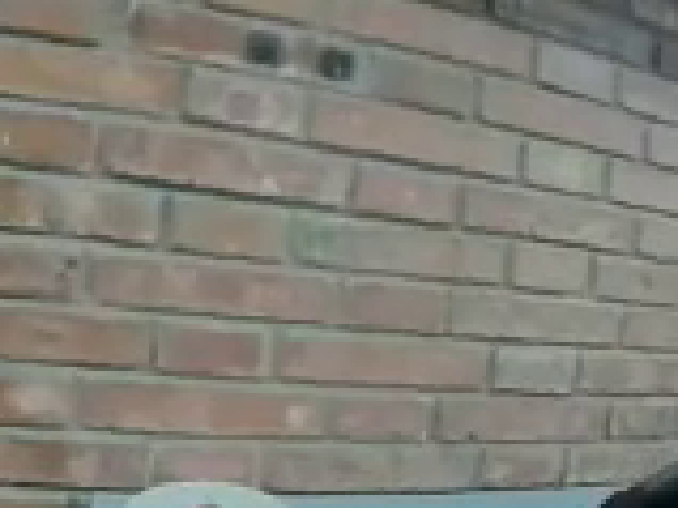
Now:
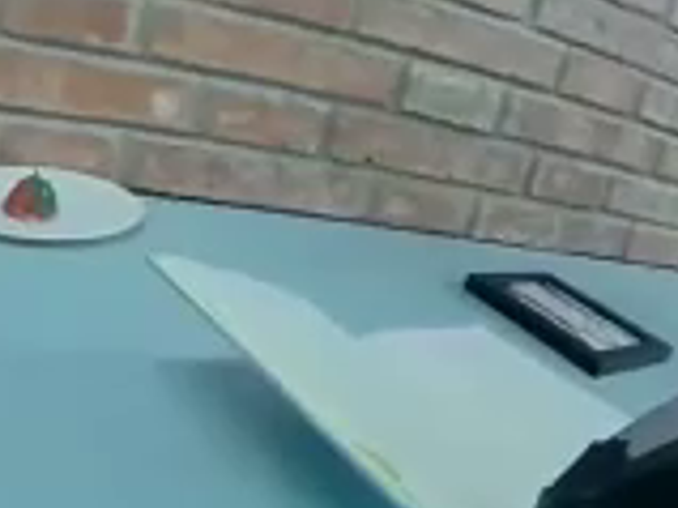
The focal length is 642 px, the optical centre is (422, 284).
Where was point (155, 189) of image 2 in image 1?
[294, 489]
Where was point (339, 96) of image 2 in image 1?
[440, 387]
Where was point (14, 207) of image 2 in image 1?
out of view
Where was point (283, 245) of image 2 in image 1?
out of view
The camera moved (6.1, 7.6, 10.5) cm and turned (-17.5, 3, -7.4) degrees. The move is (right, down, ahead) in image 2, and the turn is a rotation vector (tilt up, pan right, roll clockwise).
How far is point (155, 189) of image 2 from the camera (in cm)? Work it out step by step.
Same point in image 1: (294, 489)
Lens distortion: too large to triangulate
Depth by eye ≈ 55.0 cm
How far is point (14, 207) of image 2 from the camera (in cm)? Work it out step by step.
Same point in image 1: out of view, so can't triangulate
Depth by eye ≈ 41.0 cm
